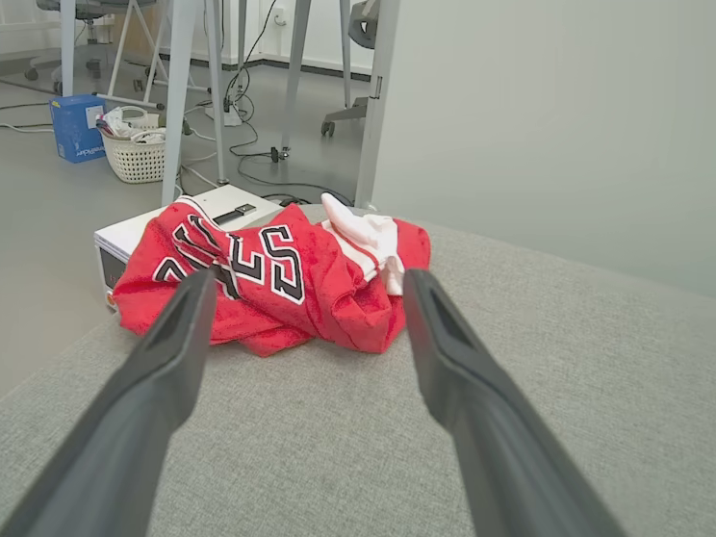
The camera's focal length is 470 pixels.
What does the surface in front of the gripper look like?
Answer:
It is a plain grey surface with a fabric-like texture.
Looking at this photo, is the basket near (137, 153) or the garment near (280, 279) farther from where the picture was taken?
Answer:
The basket
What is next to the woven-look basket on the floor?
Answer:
A blue box is next to the basket.
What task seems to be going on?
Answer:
Picking up or folding a garment
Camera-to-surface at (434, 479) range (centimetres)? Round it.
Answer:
Around 25 centimetres
